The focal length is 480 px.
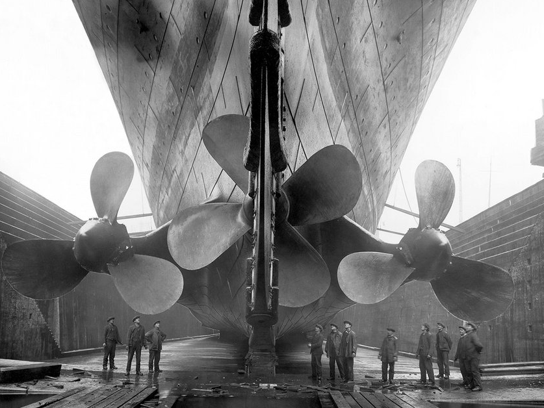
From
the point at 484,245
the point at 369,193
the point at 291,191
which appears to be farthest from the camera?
the point at 484,245

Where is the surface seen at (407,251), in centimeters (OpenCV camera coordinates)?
(163, 57, 577)

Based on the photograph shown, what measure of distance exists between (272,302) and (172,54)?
10.9 feet

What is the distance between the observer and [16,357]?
1116 cm

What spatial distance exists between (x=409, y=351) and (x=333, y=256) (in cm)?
1244

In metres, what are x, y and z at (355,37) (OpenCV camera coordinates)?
(1.01, -2.00, 5.77)

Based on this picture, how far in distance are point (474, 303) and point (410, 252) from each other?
117 cm

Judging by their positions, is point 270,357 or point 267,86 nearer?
point 267,86

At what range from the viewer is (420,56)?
692cm

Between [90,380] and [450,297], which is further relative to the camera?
[90,380]

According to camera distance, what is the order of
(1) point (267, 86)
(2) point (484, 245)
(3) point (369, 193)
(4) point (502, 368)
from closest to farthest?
(1) point (267, 86), (3) point (369, 193), (4) point (502, 368), (2) point (484, 245)

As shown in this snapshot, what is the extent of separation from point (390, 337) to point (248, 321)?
4.25 meters

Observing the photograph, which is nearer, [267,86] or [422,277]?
[267,86]

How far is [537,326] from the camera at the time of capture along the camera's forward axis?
34.7 ft

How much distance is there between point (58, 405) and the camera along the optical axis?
517cm

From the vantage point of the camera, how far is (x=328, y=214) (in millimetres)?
5391

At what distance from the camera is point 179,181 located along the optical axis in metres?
6.76

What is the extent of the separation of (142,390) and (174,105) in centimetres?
367

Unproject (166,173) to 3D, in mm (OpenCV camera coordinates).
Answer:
(-1528, -439, 7048)

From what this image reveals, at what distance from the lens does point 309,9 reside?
525cm

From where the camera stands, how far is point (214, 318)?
863 centimetres

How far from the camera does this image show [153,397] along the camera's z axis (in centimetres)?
597

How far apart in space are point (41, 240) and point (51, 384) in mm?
2358
